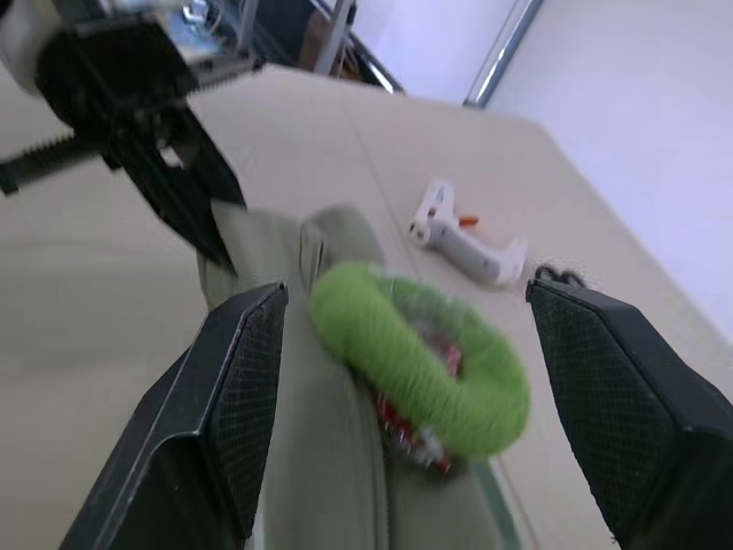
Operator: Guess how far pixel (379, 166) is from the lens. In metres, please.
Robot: 0.541 meters
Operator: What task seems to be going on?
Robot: Putting things into or taking them out of a pouch
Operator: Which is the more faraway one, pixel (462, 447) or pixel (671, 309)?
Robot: pixel (671, 309)
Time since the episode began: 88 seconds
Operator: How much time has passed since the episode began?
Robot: 88 seconds
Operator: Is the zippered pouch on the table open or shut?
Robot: The pouch looks open, with its top held apart.
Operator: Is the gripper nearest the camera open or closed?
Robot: Open
